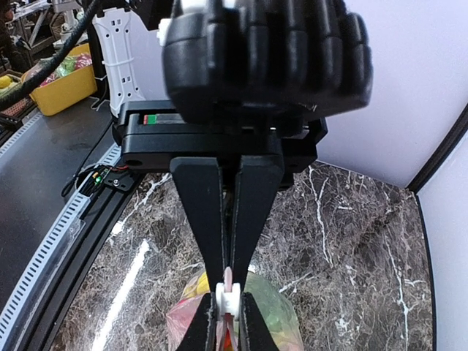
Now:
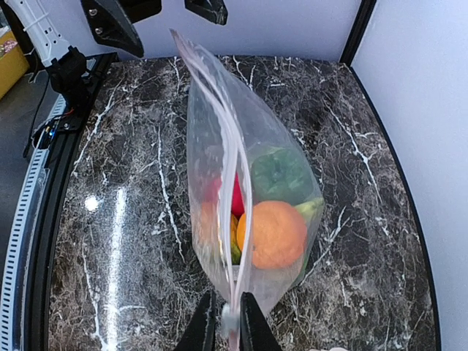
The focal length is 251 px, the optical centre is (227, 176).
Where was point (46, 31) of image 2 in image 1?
[123, 80]
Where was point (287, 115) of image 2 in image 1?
[346, 247]
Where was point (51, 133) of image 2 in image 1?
[98, 180]
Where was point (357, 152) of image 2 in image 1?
[401, 301]
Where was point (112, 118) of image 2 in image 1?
[166, 193]
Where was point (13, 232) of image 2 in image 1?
[28, 269]
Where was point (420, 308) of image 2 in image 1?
out of view
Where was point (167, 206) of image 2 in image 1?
hidden
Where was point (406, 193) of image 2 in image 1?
[432, 350]
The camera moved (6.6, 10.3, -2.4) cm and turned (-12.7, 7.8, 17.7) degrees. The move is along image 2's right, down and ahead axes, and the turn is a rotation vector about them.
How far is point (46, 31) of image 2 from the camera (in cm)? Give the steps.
In image 1: (123, 80)
Lens distortion: too large to triangulate
Depth ~ 34.9 cm
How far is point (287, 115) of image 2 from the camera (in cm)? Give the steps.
In image 1: (346, 247)
Lens distortion: too large to triangulate
Depth ~ 53.2 cm
